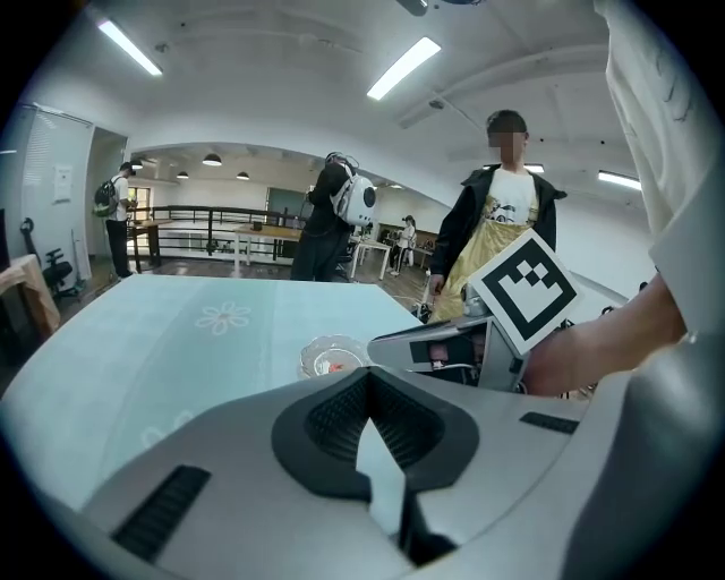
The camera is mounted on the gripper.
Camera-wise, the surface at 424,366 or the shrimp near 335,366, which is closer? surface at 424,366
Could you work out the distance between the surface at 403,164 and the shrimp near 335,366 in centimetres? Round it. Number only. 397
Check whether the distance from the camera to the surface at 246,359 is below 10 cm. no
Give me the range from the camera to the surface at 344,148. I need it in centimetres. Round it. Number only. 253
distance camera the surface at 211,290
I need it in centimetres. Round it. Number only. 47
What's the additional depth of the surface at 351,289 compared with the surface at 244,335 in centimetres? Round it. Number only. 41
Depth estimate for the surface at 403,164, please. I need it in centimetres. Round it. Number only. 307
